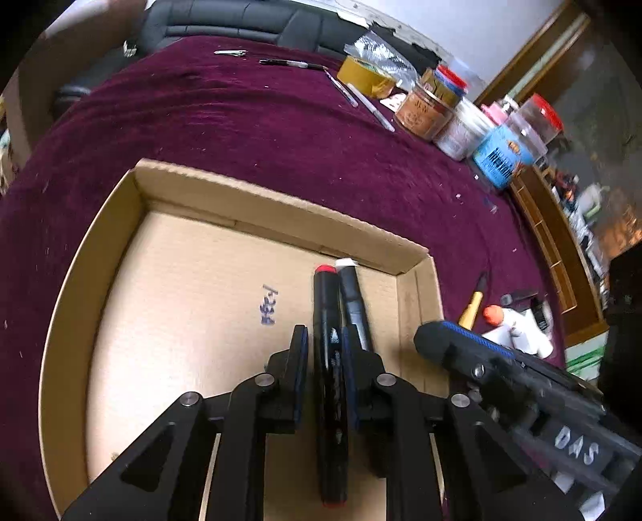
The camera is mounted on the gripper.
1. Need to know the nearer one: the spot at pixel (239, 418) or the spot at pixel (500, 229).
the spot at pixel (239, 418)
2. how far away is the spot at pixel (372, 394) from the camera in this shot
0.073 metres
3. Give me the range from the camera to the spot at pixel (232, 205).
0.125 metres
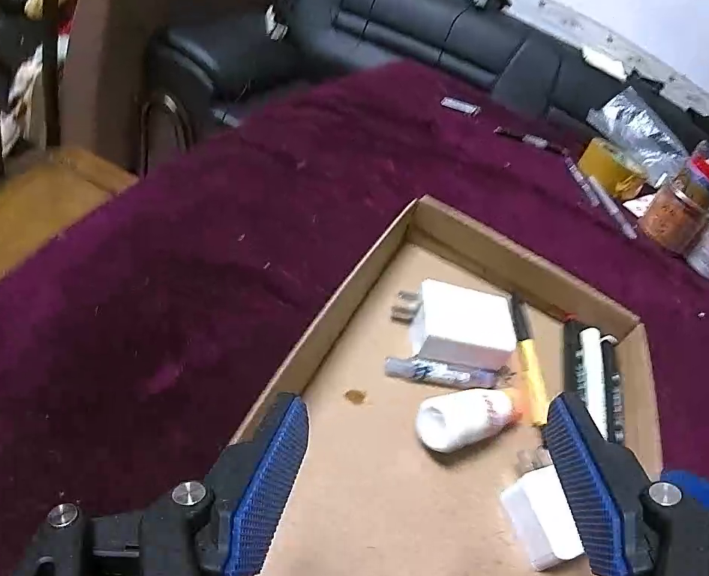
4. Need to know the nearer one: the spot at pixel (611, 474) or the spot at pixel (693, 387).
the spot at pixel (611, 474)
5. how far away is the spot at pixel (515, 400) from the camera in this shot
0.260 metres
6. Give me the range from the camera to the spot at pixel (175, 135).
1.240 metres
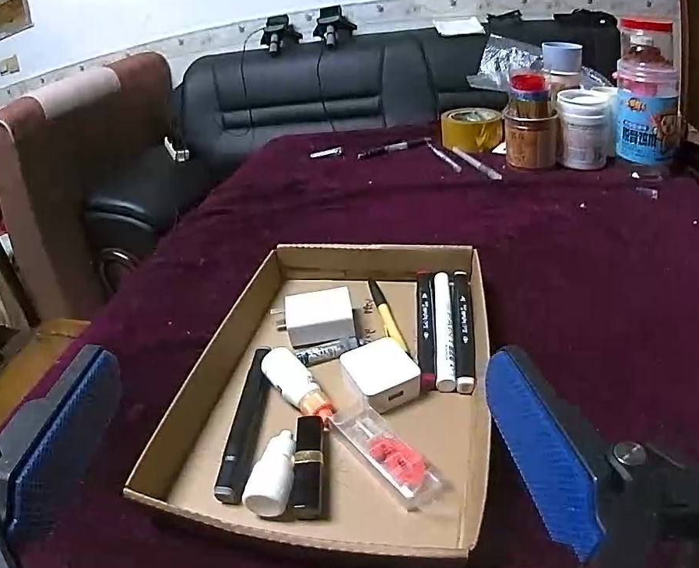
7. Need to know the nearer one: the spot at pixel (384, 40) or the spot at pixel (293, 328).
the spot at pixel (293, 328)
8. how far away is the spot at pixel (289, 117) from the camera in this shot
1.628 metres
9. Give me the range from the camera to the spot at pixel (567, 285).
0.429 metres
